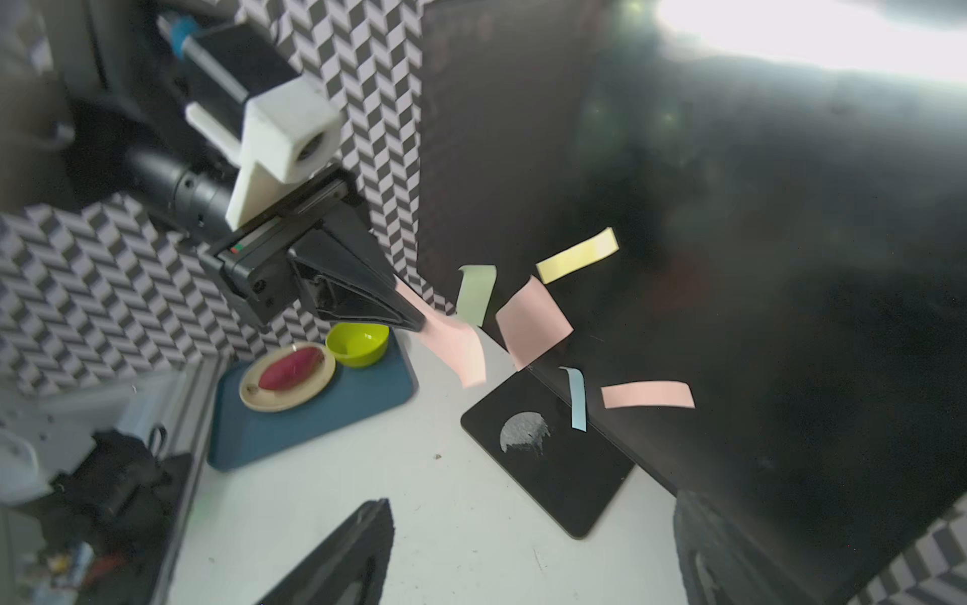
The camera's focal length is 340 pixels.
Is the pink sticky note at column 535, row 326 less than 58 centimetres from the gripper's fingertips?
yes
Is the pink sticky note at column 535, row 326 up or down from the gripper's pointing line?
down
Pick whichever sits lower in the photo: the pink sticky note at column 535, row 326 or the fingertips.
the fingertips
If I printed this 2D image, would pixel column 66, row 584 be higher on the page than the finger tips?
no
